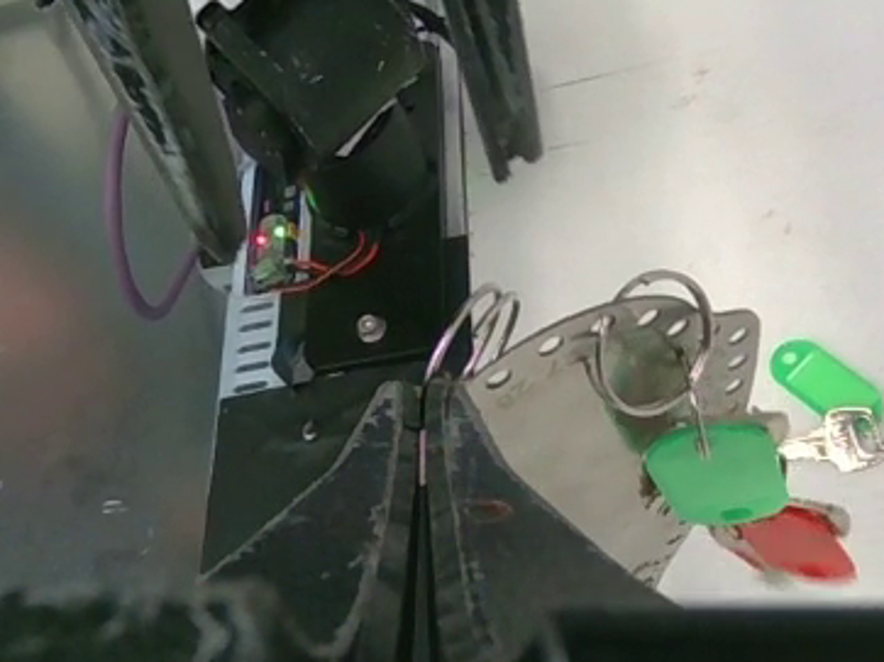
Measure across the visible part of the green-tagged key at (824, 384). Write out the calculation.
Actual span ≈ 3.8 cm
Opposite edges: (775, 349), (857, 407)
Apparent span = √((857 − 775)² + (407 − 349)²) = 100 px
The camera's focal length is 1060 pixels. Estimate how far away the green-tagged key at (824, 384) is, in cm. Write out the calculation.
Distance = focal length × actual span ÷ apparent span = 1060 × 3.8 ÷ 100 = 40.3 cm
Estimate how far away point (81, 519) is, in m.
0.499
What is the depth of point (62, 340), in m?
0.566
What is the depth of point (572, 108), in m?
0.540
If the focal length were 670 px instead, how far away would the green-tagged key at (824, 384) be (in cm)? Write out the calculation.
Distance = focal length × actual span ÷ apparent span = 670 × 3.8 ÷ 100 = 25.5 cm
